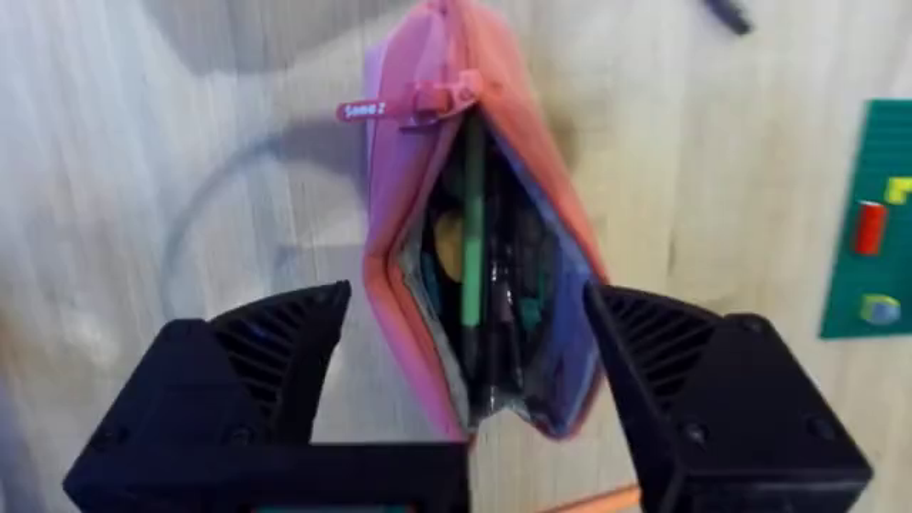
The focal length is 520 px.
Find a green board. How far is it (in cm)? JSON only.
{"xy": [865, 154], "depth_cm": 32.7}
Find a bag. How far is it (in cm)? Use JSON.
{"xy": [470, 242], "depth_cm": 26.4}
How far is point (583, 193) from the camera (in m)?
0.311
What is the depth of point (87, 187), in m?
0.274
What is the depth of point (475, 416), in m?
0.281
